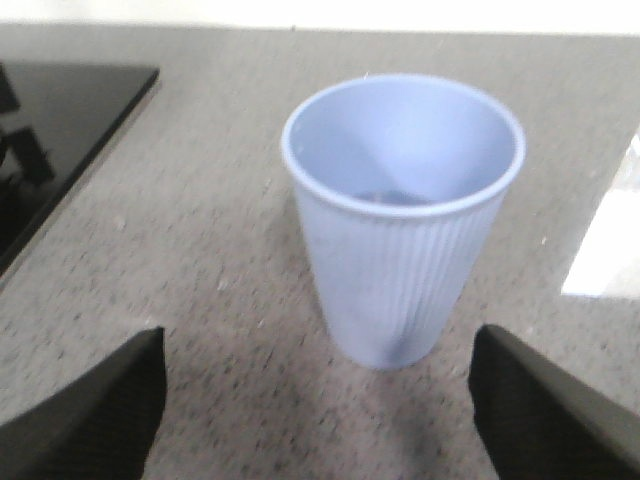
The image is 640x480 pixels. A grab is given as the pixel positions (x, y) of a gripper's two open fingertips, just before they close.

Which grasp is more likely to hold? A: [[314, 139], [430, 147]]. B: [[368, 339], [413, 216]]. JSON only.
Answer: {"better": "B", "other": "finger_hits_object"}

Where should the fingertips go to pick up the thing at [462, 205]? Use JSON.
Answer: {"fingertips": [[263, 214], [508, 270]]}

